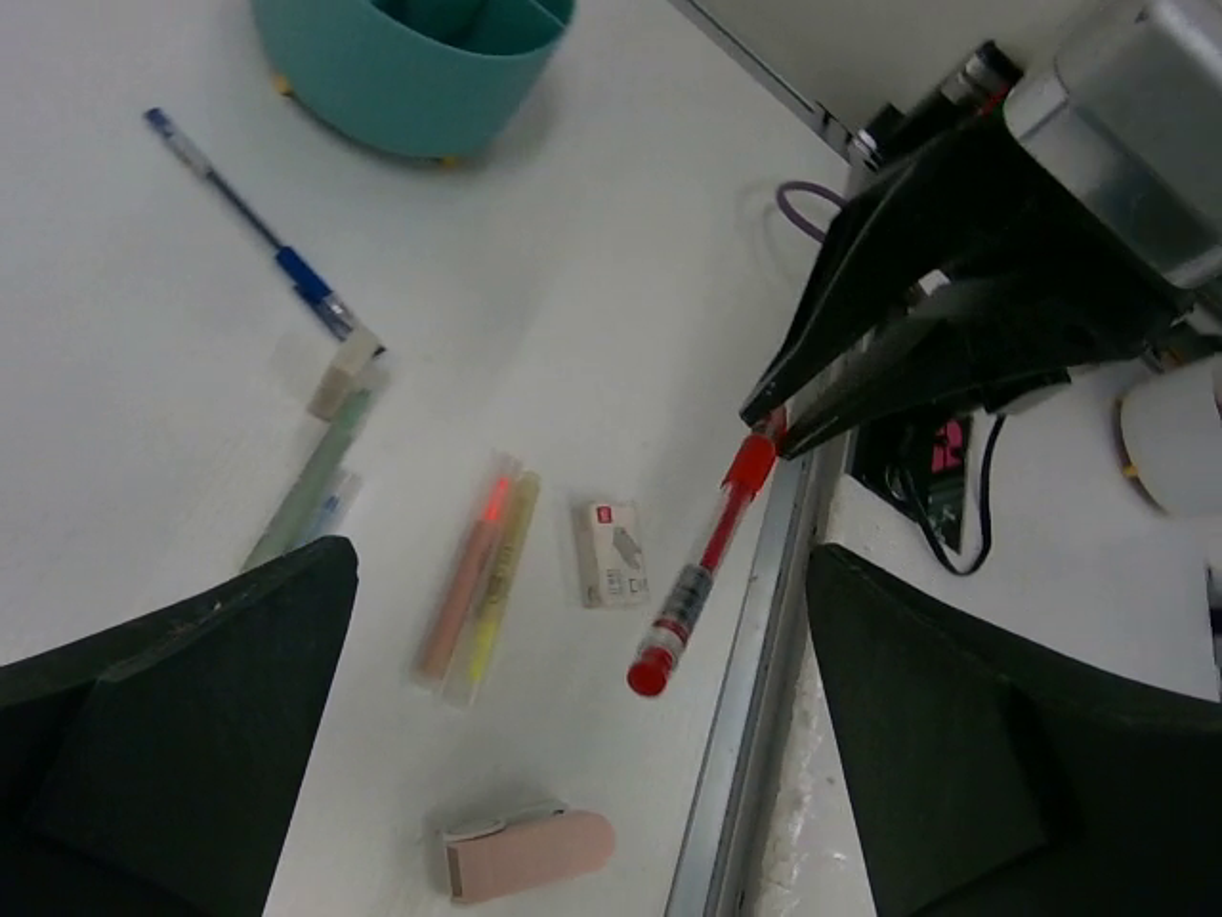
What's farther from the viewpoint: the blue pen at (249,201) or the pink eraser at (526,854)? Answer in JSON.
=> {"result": "blue pen"}
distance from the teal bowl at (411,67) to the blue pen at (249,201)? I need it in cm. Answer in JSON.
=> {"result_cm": 10.0}
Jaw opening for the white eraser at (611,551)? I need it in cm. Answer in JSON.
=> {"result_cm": 3.3}
